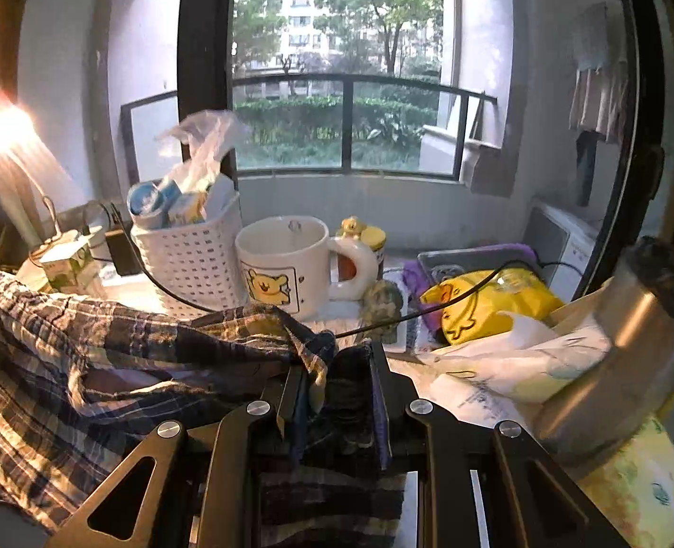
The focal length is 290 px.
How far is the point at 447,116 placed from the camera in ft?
5.75

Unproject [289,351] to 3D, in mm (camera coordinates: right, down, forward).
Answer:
(-18, 29, 105)

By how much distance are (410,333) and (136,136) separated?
217.0 centimetres

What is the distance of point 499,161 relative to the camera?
5.308 ft

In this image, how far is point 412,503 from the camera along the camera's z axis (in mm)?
141

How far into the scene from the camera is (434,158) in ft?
6.17

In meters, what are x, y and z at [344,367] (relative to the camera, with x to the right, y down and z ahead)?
(0.003, 0.038, 0.115)

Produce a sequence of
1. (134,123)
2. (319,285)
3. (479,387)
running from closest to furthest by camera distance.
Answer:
(479,387)
(319,285)
(134,123)

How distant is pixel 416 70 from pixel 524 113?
0.95m

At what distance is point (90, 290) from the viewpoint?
0.822 feet

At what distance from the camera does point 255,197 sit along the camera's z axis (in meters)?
1.81

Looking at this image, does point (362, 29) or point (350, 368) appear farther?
point (362, 29)

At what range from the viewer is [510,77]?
4.236 ft

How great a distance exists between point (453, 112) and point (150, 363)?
2.18m

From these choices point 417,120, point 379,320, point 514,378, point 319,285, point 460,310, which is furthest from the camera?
point 417,120

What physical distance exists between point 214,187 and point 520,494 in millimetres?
300

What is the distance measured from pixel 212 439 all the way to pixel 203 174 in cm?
29.3

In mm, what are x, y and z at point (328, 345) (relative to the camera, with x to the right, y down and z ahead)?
(-3, 28, 111)

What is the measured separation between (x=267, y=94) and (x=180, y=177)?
1755mm

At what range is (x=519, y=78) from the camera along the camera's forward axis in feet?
4.14

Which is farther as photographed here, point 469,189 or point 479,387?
point 469,189

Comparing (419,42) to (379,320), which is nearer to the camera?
(379,320)

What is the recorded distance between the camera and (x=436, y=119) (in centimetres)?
186.5
